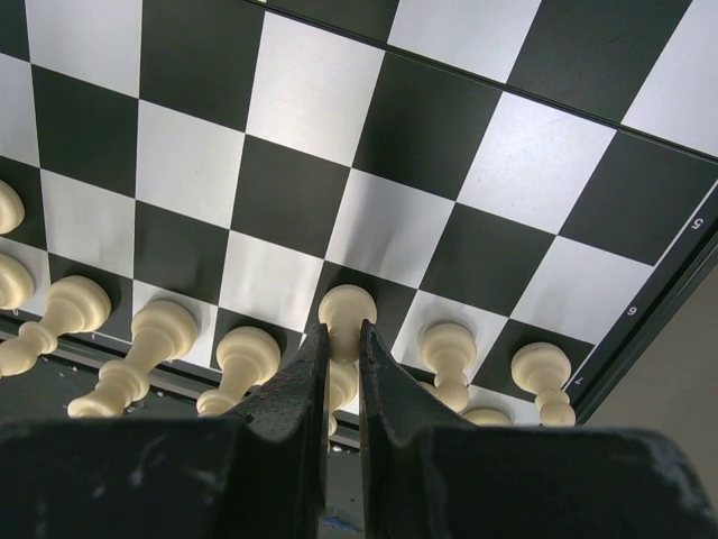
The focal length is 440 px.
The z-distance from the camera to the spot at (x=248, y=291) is 170 millimeters.
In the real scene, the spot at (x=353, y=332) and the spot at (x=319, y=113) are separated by 70 millimeters, point to point.
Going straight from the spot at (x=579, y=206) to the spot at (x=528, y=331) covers 50 millimeters.
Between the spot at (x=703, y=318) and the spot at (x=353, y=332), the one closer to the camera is the spot at (x=353, y=332).
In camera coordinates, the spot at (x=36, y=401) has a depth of 248 millimeters.
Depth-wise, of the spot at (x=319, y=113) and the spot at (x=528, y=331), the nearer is the spot at (x=319, y=113).
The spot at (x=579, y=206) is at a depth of 138 millimeters.
